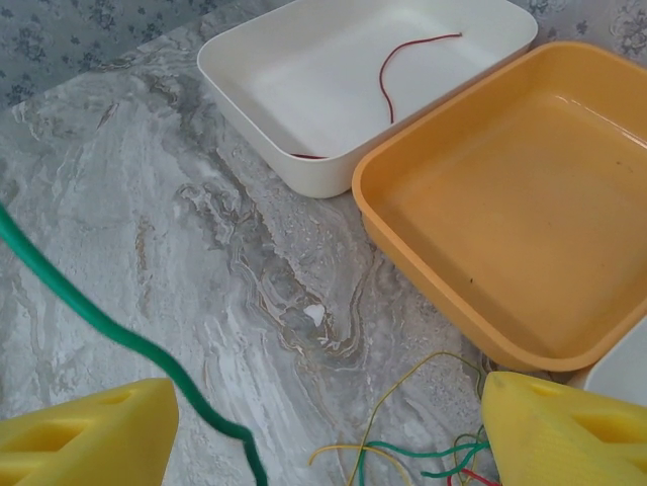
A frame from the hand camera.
(1) For this photo, is the spot at column 207, row 219 or the spot at column 43, row 148 closer to the camera?
Solution: the spot at column 207, row 219
(2) Depth of the spot at column 252, row 70 from the viewer?
Solution: approximately 21.0 inches
(3) What's the z-distance of the spot at column 386, row 163 from the camera?
Solution: approximately 15.4 inches
(4) Which is nearest the camera out of the spot at column 131, row 31 and the spot at column 171, row 179?
Solution: the spot at column 171, row 179
(5) Tell me the distance from the viewpoint to the spot at column 25, row 153.
Solution: approximately 19.8 inches
(6) Report the point-to-point distance between the spot at column 171, row 179 and the spot at column 207, row 219.
Solution: approximately 3.1 inches
(7) Length of the straight line joining the spot at column 131, row 31 and the spot at column 43, row 148?
Solution: approximately 10.9 inches
